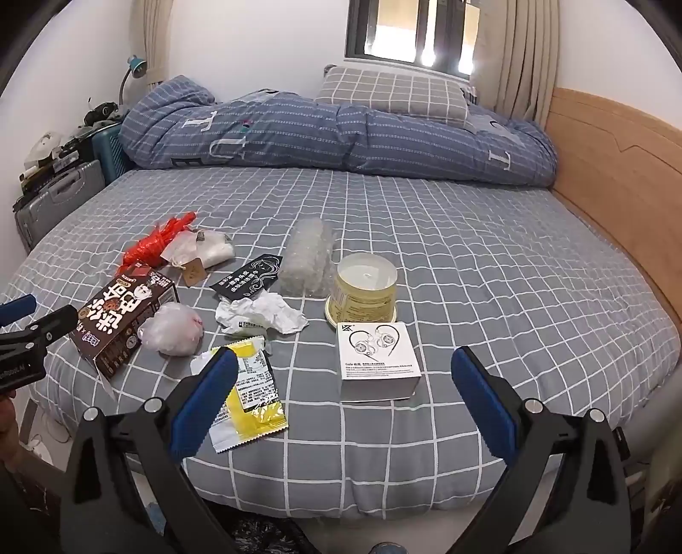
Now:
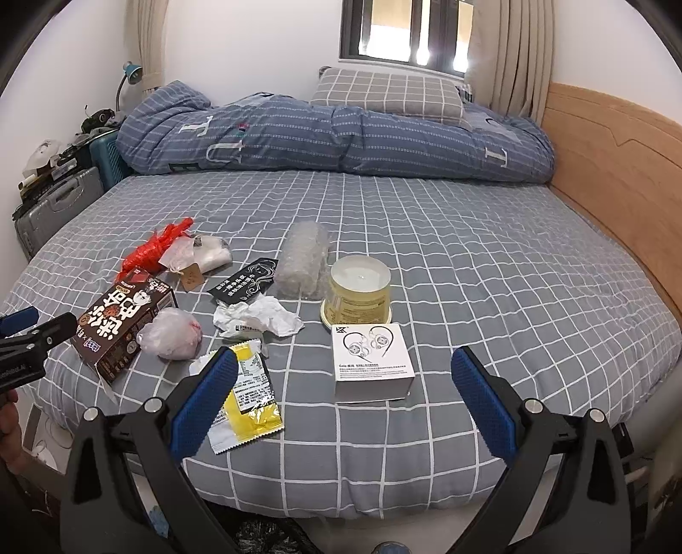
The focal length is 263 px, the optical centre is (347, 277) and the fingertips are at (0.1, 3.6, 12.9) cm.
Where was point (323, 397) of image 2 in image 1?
[328, 396]
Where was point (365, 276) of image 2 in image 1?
[371, 274]
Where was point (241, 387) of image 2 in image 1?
[244, 385]
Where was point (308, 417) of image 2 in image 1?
[313, 416]
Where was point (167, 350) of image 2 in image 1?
[168, 346]
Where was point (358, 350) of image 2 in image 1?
[364, 348]
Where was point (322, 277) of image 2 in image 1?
[327, 275]
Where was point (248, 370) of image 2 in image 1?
[251, 367]
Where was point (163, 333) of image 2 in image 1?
[164, 328]
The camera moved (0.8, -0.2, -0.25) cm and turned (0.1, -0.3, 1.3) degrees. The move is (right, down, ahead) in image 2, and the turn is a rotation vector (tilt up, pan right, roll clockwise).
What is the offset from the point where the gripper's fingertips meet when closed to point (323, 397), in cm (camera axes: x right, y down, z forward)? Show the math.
Match in image 1: (328, 396)
Lens distortion: small
Without the rotation = (328, 396) rotated by (-0.1, 0.3, -1.3) degrees = (332, 397)
Disparity in x = 332 - 323 = 9 px, too small to triangulate
Depth by eye ≈ 22.6 cm
Right of the camera ≈ -2.2 cm
Down from the camera ≈ 11.2 cm
From the fingertips = (right, down, depth) - fingertips = (-2.2, 11.2, 22.6) - (0.1, 3.6, 12.9) = (-2.3, 7.6, 9.7) cm
If I closed now, would that point be between the fingertips? no
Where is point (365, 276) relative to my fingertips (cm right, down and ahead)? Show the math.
Match in image 1: (371, 274)
Lens distortion: small
Without the rotation = (371, 274) rotated by (-0.1, 0.3, -1.3) degrees = (372, 274)
Disparity in x = 372 - 365 = 7 px, too small to triangulate
Depth by eye ≈ 27.6 cm
Right of the camera = (x - centre x) * depth / focal length = (365 - 347) * 27.6 / 263 = 1.9 cm
Down from the camera = (y - centre y) * depth / focal length = (276 - 277) * 27.6 / 263 = -0.1 cm
From the fingertips = (right, down, depth) - fingertips = (1.9, -0.1, 27.6) - (0.1, 3.6, 12.9) = (1.8, -3.7, 14.7) cm
If I closed now, would that point be between the fingertips? no
